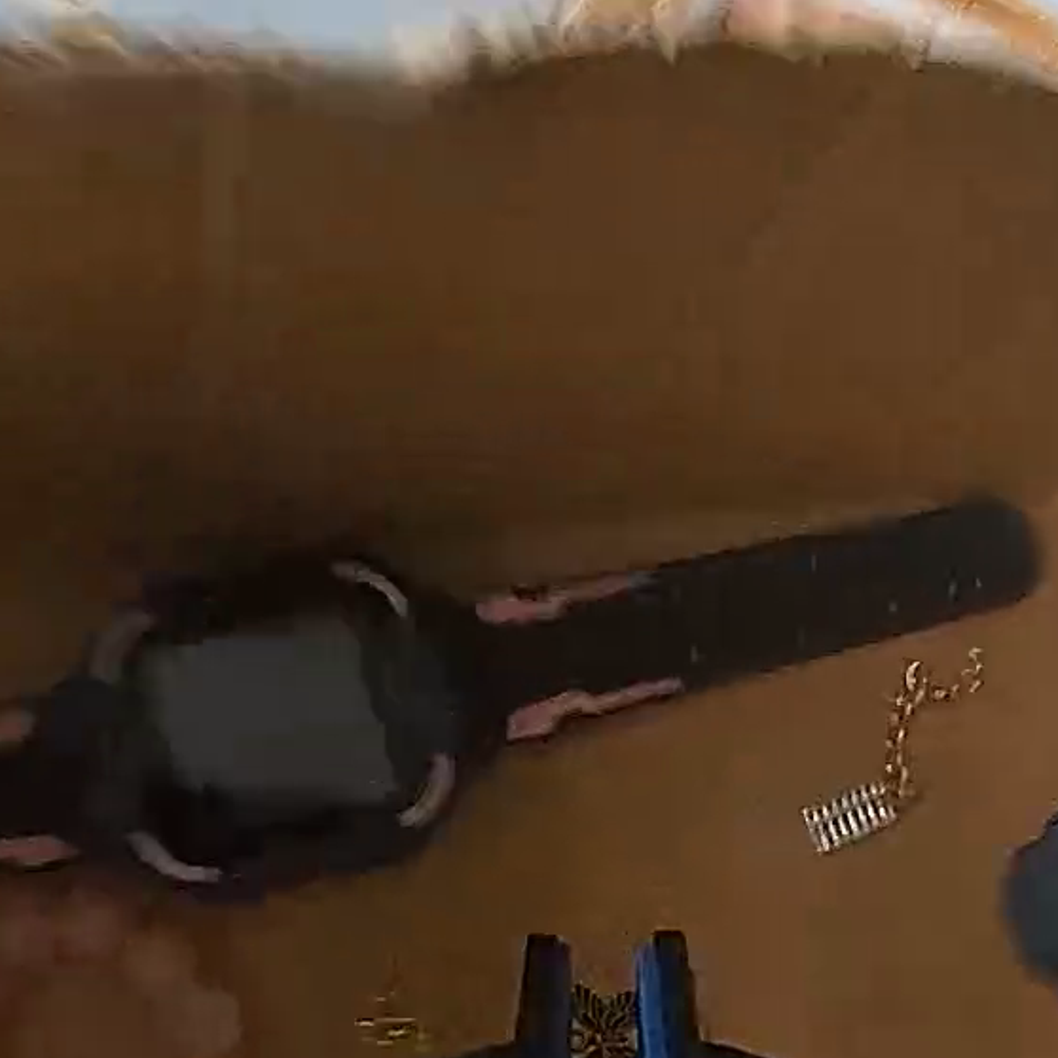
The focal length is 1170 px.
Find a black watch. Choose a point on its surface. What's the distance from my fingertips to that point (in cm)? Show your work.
Where the fingertips would meet: at (597, 986), depth ≈ 13.1 cm
Black watch: at (287, 723), depth ≈ 16.5 cm
Forward = object depth - fingertip depth = 16.5 - 13.1 = 3.4 cm
Right of the fingertips ≈ -4.5 cm
Down from the fingertips ≈ -2.9 cm
Distance = √(forward² + right² + down²) = √(3.4² + (-4.5)² + (-2.9)²) = 6.3 cm
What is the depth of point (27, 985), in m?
0.155
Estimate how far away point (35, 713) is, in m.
0.152
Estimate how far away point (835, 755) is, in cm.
22.0
